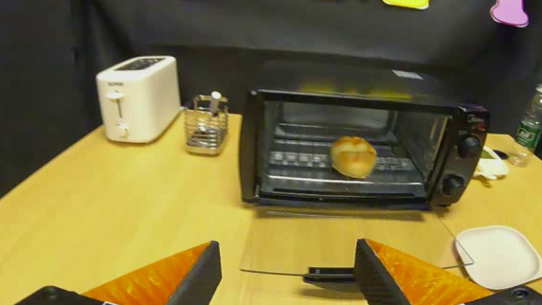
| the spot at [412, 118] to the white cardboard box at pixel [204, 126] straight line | not visible |
| camera-to-counter at pixel [90, 215] distance | 0.394 m |
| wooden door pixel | not found |
